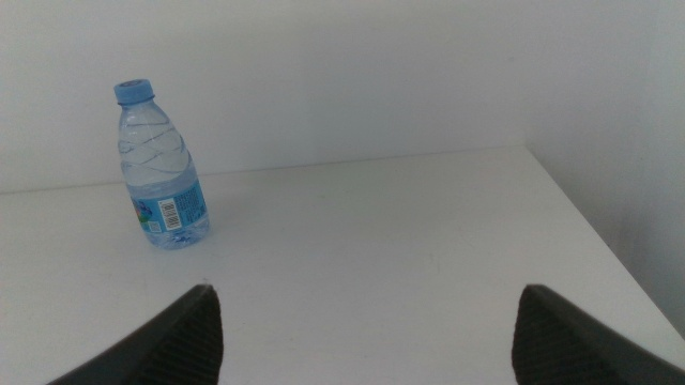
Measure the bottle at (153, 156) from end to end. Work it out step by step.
True size ≈ 16.8 cm
Edges: (129, 81), (183, 246)
Size in the image = √((183 − 129)² + (246 − 81)²) = 174 px
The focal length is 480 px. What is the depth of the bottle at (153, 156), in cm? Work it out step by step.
Depth = focal length × true size ÷ size in the image = 480 × 16.8 ÷ 174 = 46.3 cm
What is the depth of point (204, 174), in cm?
66.8
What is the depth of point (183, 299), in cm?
10.5
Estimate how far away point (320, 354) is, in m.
0.351
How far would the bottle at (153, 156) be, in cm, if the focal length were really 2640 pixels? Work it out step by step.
Depth = focal length × true size ÷ size in the image = 2640 × 16.8 ÷ 174 = 254.9 cm
